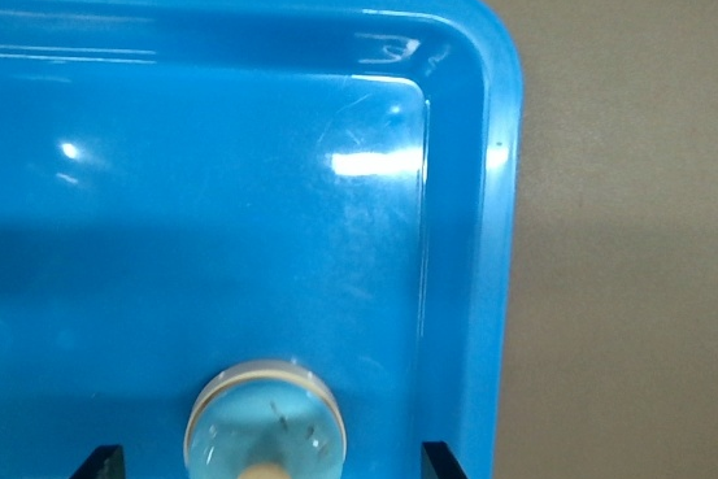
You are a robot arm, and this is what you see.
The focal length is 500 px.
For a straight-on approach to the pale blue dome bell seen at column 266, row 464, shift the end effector 0.2 cm to the left and 0.8 cm down.
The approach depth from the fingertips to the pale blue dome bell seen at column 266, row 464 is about 0.8 cm.
